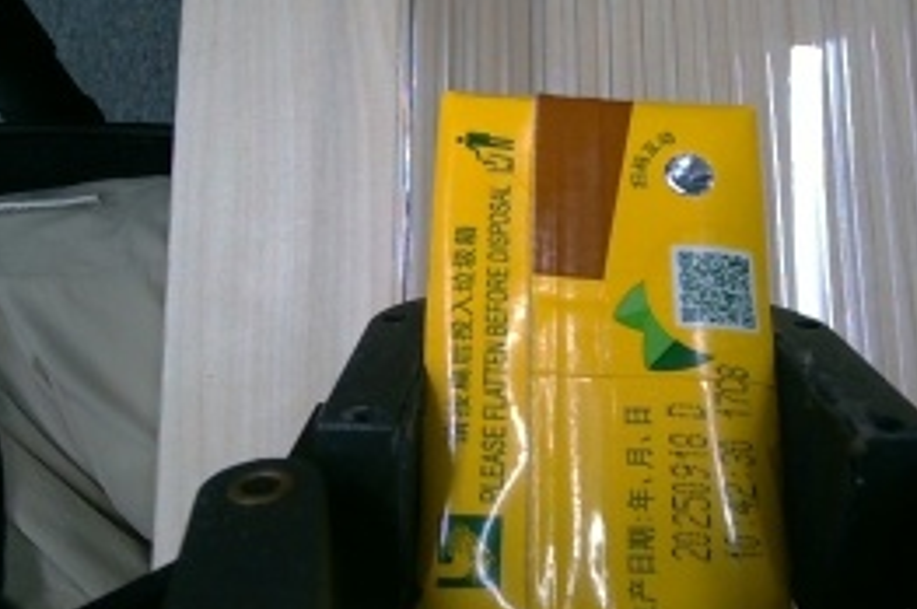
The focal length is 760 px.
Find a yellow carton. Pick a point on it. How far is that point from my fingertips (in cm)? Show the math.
Where the fingertips would meet: at (577, 345), depth ≈ 11.2 cm
Yellow carton: at (603, 547), depth ≈ 6.8 cm
Forward = object depth − fingertip depth = 6.8 − 11.2 = -4.4 cm
Right of the fingertips ≈ -0.1 cm
Down from the fingertips ≈ 1.5 cm
Total distance = √(forward² + right² + down²) = √((-4.4)² + (-0.1)² + 1.5²) = 4.6 cm
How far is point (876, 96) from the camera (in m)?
0.238
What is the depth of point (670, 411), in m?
0.070
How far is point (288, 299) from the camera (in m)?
0.223
